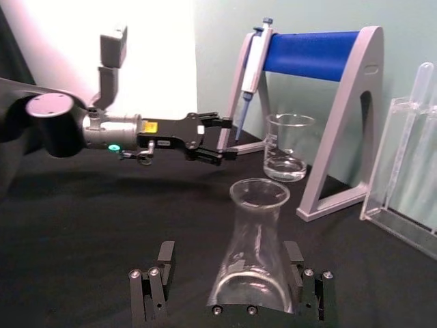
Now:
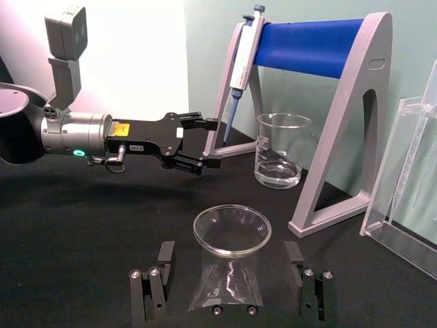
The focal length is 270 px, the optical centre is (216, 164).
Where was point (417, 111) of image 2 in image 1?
[406, 109]
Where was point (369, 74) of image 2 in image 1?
[365, 78]
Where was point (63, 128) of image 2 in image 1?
[102, 126]
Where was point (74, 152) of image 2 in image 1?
[109, 147]
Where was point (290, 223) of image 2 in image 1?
[298, 209]
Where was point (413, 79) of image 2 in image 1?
[404, 82]
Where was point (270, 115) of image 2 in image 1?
[277, 116]
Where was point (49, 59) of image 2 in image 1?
[99, 67]
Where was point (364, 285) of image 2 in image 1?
[363, 258]
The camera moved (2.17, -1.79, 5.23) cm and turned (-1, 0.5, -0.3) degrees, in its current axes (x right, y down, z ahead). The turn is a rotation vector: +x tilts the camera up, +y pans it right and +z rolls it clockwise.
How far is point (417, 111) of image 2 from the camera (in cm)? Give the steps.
Same point in image 1: (406, 109)
Lens distortion: small
Corrected for the turn = (406, 109) rotated by (1, -0.5, 0.3) degrees = (403, 105)
Parallax in x = 403 - 417 = -14 px
Pixels from centre = 403 - 216 = 187 px
Depth = (focal length · move right - pixels from centre · move ahead) / parallax = (270 · 2.17 - 187 · 5.23) / (-14) = (585.9 - 978.01) / (-14) = -392.11 / (-14) = 28.0 cm
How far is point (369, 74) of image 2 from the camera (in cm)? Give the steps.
Same point in image 1: (365, 78)
Lens distortion: small
Corrected for the turn = (365, 78) rotated by (1, -0.5, 0.3) degrees = (363, 74)
Parallax in x = 363 - 369 = -6 px, too small to triangulate
Depth by eye ≈ 30.6 cm
